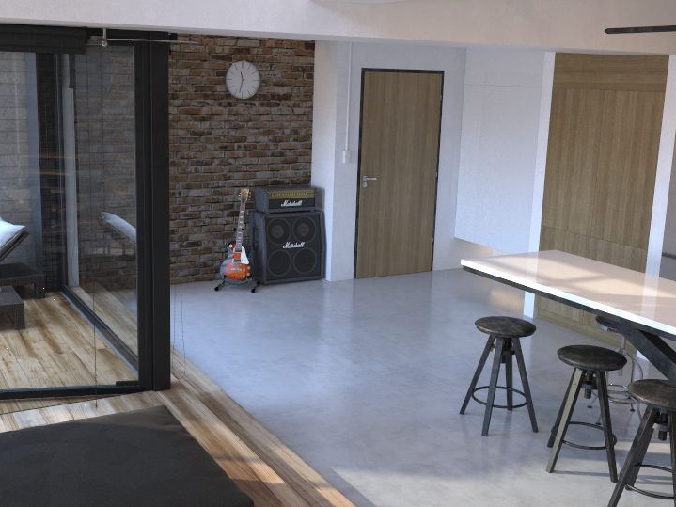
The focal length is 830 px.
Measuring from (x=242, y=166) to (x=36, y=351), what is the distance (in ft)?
12.7

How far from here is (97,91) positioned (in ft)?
14.7

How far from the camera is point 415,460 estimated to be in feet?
15.0

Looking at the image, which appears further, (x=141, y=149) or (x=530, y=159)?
(x=530, y=159)

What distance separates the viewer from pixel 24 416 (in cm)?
444

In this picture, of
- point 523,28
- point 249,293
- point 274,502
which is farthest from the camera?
point 249,293

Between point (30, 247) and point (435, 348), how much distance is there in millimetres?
3211

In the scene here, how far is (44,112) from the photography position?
4.43 m

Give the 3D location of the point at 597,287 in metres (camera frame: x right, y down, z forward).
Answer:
(1.47, 0.19, 4.79)

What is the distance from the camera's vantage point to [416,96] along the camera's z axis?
8.53 metres

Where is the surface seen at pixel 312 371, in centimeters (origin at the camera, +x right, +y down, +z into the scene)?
(-18, 83, 588)

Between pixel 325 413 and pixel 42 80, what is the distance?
2.55 metres

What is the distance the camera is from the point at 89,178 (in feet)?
14.3

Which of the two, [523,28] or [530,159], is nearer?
[523,28]

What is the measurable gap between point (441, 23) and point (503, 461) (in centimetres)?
247

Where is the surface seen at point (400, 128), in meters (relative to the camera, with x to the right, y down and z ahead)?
(0.64, -1.27, 8.51)

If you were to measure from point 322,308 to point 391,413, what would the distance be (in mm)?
2388

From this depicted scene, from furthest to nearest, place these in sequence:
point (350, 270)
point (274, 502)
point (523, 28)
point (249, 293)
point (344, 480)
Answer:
point (350, 270) > point (249, 293) > point (523, 28) > point (344, 480) > point (274, 502)

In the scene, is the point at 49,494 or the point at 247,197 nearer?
the point at 49,494

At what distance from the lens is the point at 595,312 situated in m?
4.48

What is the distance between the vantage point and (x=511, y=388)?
17.1ft

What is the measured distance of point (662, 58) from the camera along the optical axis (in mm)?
6068

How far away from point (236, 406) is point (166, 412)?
4.17ft
